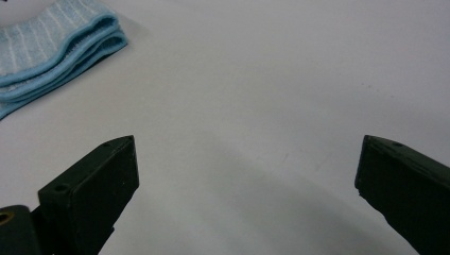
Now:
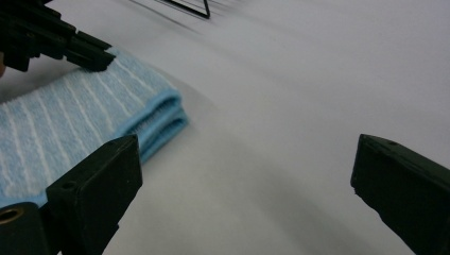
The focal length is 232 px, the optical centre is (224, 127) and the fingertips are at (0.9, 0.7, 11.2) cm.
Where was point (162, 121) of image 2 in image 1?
[102, 35]
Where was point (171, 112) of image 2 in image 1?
[110, 29]
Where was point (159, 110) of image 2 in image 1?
[100, 27]
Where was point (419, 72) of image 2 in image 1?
out of view
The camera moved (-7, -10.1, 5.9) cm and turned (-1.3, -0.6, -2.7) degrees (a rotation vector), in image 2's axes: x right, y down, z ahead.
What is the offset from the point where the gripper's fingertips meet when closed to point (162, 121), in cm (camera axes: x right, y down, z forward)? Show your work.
Same point in image 1: (102, 35)
Lens distortion: small
Without the rotation = (102, 35) rotated by (1.3, 0.6, 2.7) degrees = (109, 24)
Disparity in y = 24 - 121 = -97 px
Pixels from centre = 24 - 127 = -103 px
Depth = (focal length × move down - pixels from centre × move ahead) / disparity = (232 × (-10.1) - (-103) × 5.9) / (-97) = (-2343.2 - (-607.7)) / (-97) = -1735.5 / (-97) = 17.9 cm
Right of the camera = (x - centre x) × depth / focal length = (162 - 224) × 17.9 / 232 = -4.8 cm
Down from the camera = (y - centre y) × depth / focal length = (121 - 127) × 17.9 / 232 = -0.5 cm
From the fingertips = (right, down, depth) - fingertips = (-4.8, -0.5, 17.9) - (0.9, 0.7, 11.2) = (-5.7, -1.2, 6.7) cm
Between the fingers? no
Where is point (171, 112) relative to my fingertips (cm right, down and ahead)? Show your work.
Same point in image 1: (110, 29)
Lens distortion: small
Without the rotation = (110, 29) rotated by (1.3, 0.6, 2.7) degrees = (117, 18)
Disparity in y = 18 - 112 = -94 px
Pixels from centre = 18 - 127 = -109 px
Depth = (focal length × move down - pixels from centre × move ahead) / disparity = (232 × (-10.1) - (-109) × 5.9) / (-94) = (-2343.2 - (-643.1)) / (-94) = -1700.1 / (-94) = 18.1 cm
Right of the camera = (x - centre x) × depth / focal length = (171 - 224) × 18.1 / 232 = -4.1 cm
Down from the camera = (y - centre y) × depth / focal length = (112 - 127) × 18.1 / 232 = -1.2 cm
From the fingertips = (right, down, depth) - fingertips = (-4.1, -1.2, 18.1) - (0.9, 0.7, 11.2) = (-5.0, -1.9, 6.9) cm
Between the fingers? no
